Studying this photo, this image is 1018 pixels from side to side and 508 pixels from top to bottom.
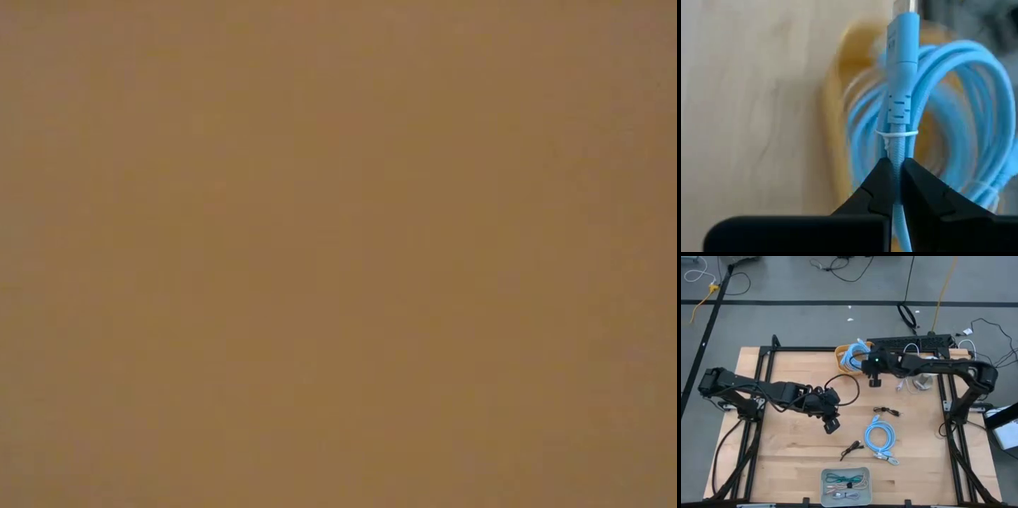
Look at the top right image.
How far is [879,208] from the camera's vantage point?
6.0 centimetres

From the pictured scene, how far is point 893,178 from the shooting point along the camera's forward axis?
0.081 m

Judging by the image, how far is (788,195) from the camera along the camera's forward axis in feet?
0.695

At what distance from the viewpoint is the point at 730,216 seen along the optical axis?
19.1 centimetres

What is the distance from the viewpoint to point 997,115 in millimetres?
142

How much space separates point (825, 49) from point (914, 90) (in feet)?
0.594

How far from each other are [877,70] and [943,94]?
0.077m

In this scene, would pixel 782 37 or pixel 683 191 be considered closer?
pixel 683 191

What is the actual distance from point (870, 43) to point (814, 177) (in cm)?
13.5

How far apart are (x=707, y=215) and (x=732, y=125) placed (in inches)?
2.84

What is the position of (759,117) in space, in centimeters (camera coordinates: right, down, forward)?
(-8.0, -0.7, 21.7)

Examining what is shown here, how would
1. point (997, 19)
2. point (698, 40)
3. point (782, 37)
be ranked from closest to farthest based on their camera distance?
point (698, 40) → point (782, 37) → point (997, 19)

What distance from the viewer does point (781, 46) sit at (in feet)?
0.794

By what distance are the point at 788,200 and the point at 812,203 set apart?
0.022m

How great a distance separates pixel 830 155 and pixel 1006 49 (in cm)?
245.8

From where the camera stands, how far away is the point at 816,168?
0.229 m

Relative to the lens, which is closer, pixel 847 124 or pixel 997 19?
pixel 847 124

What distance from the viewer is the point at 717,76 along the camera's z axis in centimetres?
21.0

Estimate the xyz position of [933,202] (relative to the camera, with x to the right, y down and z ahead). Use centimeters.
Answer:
(2.3, 2.1, 6.2)

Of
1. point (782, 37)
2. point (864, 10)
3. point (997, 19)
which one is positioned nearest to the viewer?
point (782, 37)

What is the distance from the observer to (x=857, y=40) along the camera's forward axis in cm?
20.2

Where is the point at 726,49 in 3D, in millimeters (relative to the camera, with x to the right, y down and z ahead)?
(-110, -68, 218)

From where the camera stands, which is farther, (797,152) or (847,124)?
(797,152)
